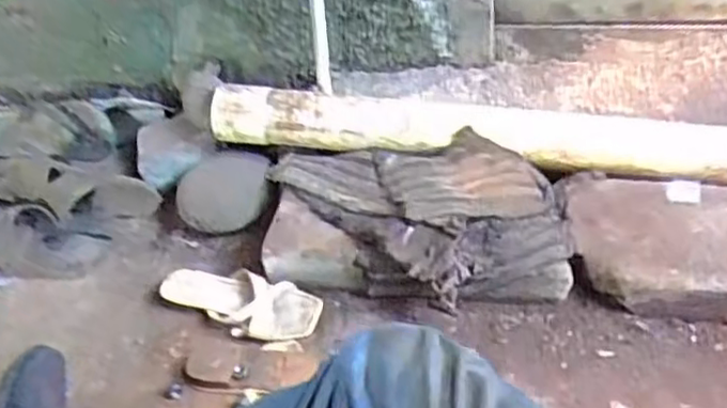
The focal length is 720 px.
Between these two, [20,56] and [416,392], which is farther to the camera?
[20,56]

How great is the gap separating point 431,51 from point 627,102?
1.076 feet

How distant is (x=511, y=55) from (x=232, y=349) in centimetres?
65.9

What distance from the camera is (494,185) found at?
1.019 m

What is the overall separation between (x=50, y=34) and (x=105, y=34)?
0.352 ft

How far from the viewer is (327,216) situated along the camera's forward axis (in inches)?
40.62

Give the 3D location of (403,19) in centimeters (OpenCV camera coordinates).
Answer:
(6.6, -30.4, 119.1)

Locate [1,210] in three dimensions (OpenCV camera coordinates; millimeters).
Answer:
(-592, 11, 1180)

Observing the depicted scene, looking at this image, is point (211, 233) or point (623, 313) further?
point (211, 233)

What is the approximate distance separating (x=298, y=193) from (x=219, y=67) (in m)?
0.335

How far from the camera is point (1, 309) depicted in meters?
1.058

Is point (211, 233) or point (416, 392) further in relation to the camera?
point (211, 233)

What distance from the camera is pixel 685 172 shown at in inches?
40.01

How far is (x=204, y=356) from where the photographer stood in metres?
0.934

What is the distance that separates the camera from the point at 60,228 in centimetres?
117.2

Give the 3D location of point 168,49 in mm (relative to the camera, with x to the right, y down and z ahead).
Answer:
(-354, -280, 1309)

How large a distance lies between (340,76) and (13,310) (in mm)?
633

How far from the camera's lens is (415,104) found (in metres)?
1.127

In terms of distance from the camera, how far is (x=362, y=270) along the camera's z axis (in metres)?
0.956

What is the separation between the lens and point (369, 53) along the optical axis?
123.0 cm

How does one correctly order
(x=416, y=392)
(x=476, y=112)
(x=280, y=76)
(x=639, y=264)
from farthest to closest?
(x=280, y=76), (x=476, y=112), (x=639, y=264), (x=416, y=392)

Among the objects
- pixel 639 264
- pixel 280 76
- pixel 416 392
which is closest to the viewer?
pixel 416 392

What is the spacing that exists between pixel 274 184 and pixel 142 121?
0.345 metres
